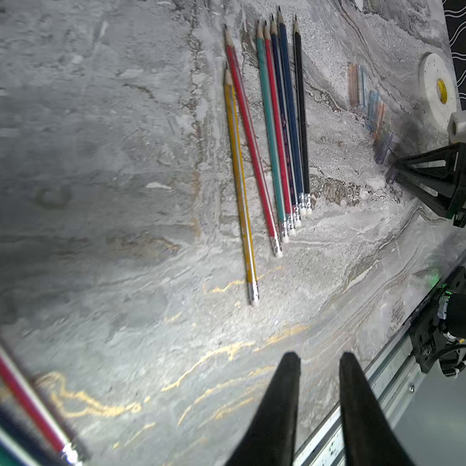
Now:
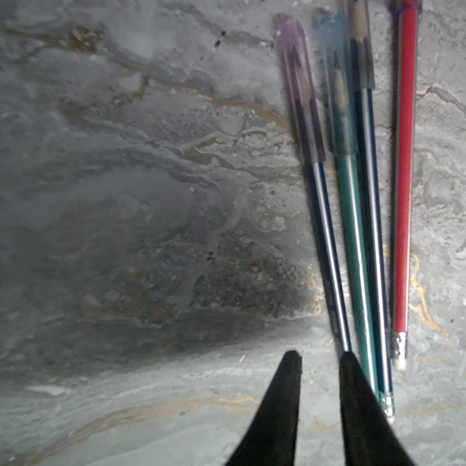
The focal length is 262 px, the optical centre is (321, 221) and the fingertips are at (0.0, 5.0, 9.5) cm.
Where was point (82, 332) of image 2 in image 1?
out of view
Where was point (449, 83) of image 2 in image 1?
[7, 228]
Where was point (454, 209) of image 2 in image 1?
[81, 314]
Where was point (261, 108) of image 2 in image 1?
out of view
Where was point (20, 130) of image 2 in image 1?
out of view
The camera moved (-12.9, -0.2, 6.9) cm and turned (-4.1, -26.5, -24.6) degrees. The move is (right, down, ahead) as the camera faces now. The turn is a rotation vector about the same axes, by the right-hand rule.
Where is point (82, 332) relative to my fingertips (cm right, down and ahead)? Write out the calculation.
Same point in image 1: out of view, so can't triangulate
Depth by eye ≈ 10.2 cm
Right of the camera ≈ -9.3 cm
Down from the camera ≈ 4.1 cm
From the fingertips = (right, down, depth) - fingertips = (-9.3, 4.1, 10.2) - (0.0, 5.0, 9.5) = (-9.3, -0.9, 0.7) cm
Would the fingertips close on that exact spot? no
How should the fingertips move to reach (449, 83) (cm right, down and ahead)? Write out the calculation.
Same point in image 1: (7, 228)
Lens distortion: small
Corrected for the turn = (7, 228) rotated by (4.1, 26.5, 24.6) degrees = (221, 137)
Shift in x = 221 - 449 = -228 px
Pixels from centre = 221 - 321 = -100 px
Depth = (focal length · move right - pixels from centre · move ahead) / shift = (262 · (-12.9) - (-100) · 6.9) / (-228) = (-3379.8 - (-690)) / (-228) = -2689.8 / (-228) = 11.8 cm
Right of the camera ≈ 5.8 cm
Down from the camera ≈ -5.8 cm
From the fingertips = (right, down, depth) - fingertips = (5.8, -5.8, 11.8) - (0.0, 5.0, 9.5) = (5.8, -10.8, 2.3) cm
Would the fingertips close on that exact spot? no
